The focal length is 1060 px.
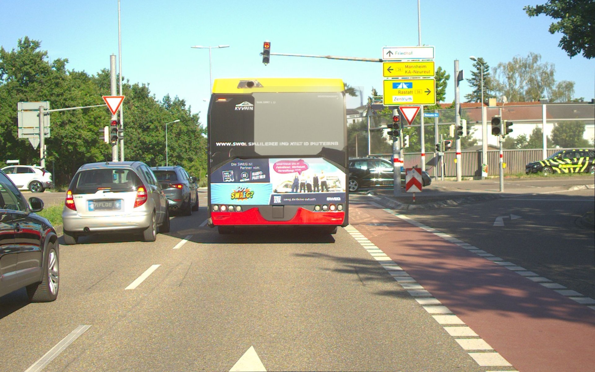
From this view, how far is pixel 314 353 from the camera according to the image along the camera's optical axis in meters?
8.68

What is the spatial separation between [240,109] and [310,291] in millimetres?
6785

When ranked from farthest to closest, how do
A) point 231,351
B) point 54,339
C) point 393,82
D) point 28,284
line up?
1. point 393,82
2. point 28,284
3. point 54,339
4. point 231,351

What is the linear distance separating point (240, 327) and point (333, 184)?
926cm

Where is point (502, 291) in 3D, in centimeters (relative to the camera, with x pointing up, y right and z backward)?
(-130, 248, -1271)

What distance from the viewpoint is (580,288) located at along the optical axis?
13224 mm

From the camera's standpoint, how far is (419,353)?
8.67 meters

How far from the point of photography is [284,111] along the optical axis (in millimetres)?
18896

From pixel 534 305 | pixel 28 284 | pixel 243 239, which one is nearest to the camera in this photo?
pixel 28 284

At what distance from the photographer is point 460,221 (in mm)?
26568

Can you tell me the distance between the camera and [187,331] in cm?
975

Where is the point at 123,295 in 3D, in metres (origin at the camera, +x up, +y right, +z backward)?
(-1.33, -2.02, -12.50)

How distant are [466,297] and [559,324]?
1958mm

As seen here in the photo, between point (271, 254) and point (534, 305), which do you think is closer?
point (534, 305)

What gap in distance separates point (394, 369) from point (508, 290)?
16.7ft

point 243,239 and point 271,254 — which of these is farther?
point 243,239

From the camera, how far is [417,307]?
1139cm

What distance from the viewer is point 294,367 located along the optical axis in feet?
26.7

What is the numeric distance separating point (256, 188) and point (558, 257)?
5372 millimetres

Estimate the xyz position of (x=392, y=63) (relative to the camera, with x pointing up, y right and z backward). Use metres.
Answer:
(4.52, 3.71, -40.54)

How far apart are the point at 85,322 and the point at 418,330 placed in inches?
128

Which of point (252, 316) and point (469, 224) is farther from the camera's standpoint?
point (469, 224)

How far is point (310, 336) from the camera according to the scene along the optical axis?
30.9 feet
